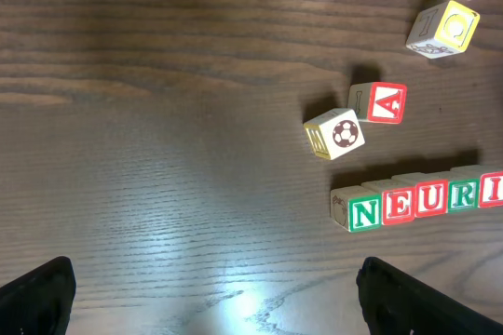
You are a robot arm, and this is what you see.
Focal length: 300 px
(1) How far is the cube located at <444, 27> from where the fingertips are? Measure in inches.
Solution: 10.3
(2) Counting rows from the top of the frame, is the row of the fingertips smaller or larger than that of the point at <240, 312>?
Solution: smaller
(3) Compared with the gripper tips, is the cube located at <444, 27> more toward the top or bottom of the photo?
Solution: top
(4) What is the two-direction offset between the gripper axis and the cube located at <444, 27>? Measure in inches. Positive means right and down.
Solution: (6.9, -2.7)
